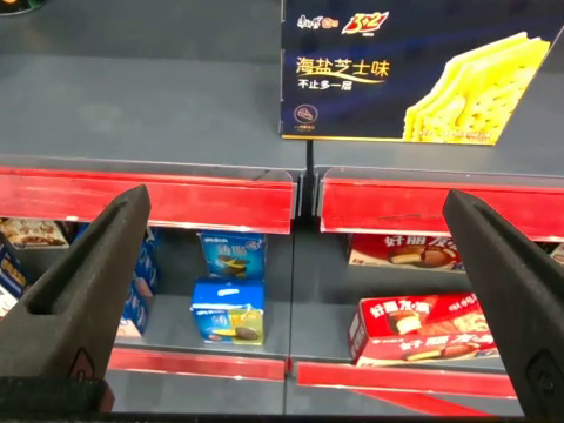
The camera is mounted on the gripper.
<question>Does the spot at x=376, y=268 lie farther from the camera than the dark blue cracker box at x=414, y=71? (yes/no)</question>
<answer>Yes.</answer>
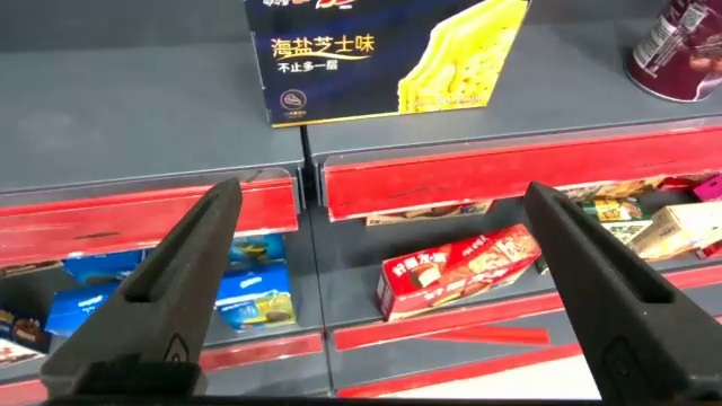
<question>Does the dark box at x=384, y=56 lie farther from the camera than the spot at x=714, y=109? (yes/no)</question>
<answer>No.</answer>
